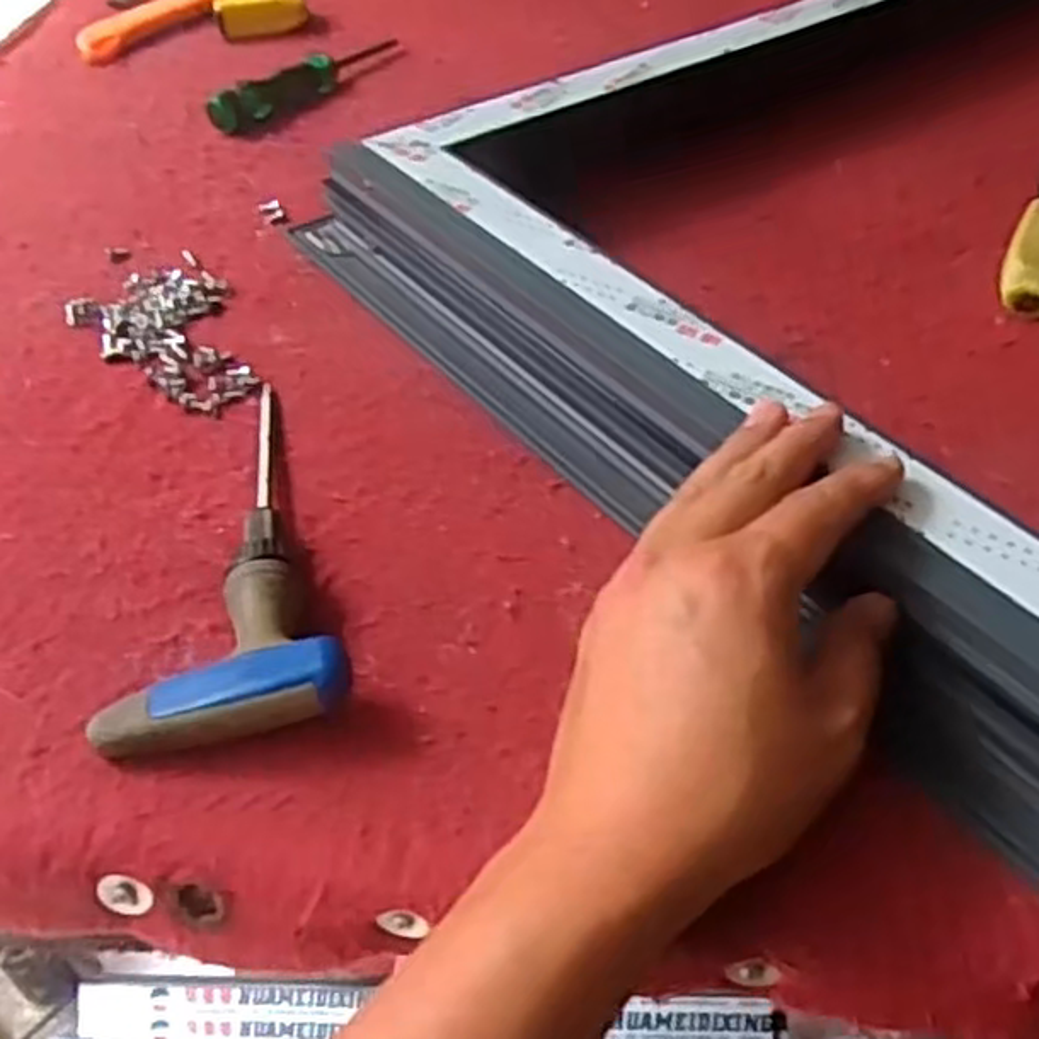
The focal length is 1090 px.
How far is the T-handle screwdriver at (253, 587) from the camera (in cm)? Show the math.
Opposite edges: (274, 393), (90, 746)
Real size across the view: about 16.1 cm
Size in the image = sqrt((274 - 90)^2 + (746 - 393)^2) = 398 px
Distance = focal length * real size / size in the image = 1090 * 16.1 / 398 = 44.1 cm
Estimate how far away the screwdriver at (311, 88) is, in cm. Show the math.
Opposite edges: (211, 122), (397, 44)
Real size across the view: about 14.6 cm
Size in the image = sqrt((397 - 211)^2 + (122 - 44)^2) = 202 px
Distance = focal length * real size / size in the image = 1090 * 14.6 / 202 = 78.8 cm
